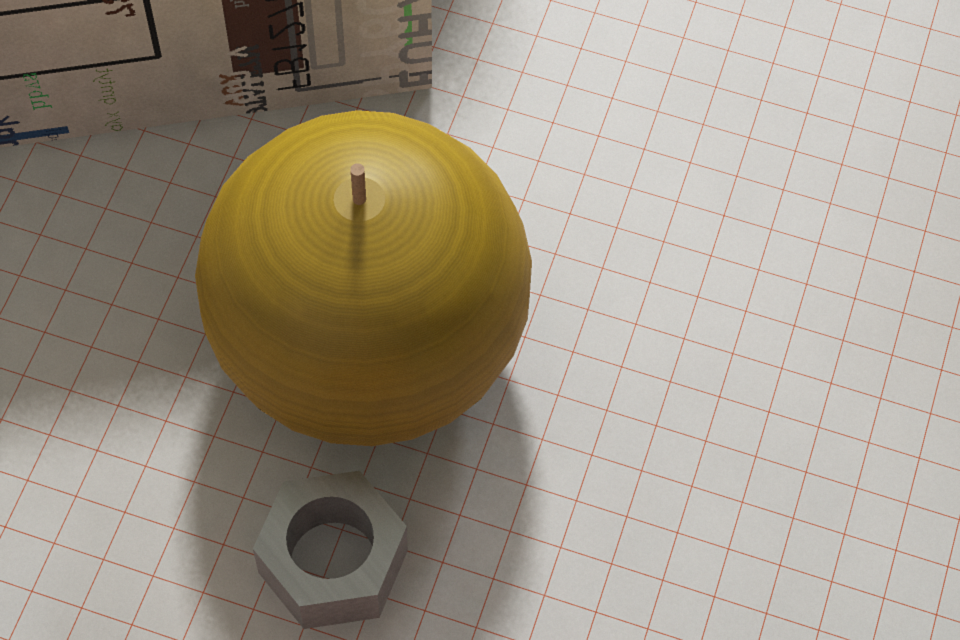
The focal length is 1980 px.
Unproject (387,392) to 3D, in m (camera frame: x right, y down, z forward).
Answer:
(-0.017, 0.013, 0.361)

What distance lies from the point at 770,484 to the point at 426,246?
0.093m

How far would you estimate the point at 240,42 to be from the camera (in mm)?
413

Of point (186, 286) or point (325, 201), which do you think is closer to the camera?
point (325, 201)

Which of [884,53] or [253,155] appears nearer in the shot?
[253,155]

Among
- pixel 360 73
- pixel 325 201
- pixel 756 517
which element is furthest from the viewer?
pixel 360 73

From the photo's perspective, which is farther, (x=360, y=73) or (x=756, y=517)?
(x=360, y=73)

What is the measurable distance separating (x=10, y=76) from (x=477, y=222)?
4.40 inches

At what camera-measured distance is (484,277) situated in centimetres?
36.3

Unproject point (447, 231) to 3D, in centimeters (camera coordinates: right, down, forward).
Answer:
(-0.6, -1.6, 36.0)

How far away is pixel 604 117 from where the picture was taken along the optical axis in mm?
439

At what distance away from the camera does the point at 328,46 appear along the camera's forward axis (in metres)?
0.420

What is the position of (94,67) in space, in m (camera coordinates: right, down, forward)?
(-0.080, -0.053, 0.412)

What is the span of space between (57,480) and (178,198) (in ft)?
0.226

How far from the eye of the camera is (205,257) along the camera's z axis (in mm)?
371

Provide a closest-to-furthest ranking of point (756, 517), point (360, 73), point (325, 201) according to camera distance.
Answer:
point (325, 201)
point (756, 517)
point (360, 73)

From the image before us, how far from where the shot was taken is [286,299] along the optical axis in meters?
0.356

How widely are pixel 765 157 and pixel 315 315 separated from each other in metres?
0.127

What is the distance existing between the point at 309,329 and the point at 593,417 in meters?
0.075

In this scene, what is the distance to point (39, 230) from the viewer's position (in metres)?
0.423

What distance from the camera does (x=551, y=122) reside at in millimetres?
438

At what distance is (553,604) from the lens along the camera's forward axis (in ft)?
1.268
